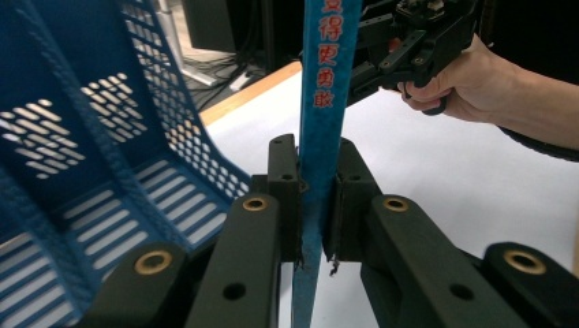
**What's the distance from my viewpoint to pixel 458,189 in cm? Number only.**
39.8

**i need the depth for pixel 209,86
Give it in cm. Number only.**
198.3

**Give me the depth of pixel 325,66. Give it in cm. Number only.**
7.1

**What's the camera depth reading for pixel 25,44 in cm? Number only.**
27.6

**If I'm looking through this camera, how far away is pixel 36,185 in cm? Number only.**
33.9

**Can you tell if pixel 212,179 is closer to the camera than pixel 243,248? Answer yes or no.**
no

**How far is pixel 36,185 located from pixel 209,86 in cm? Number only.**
174.9

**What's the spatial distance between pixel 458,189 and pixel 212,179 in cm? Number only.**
32.5

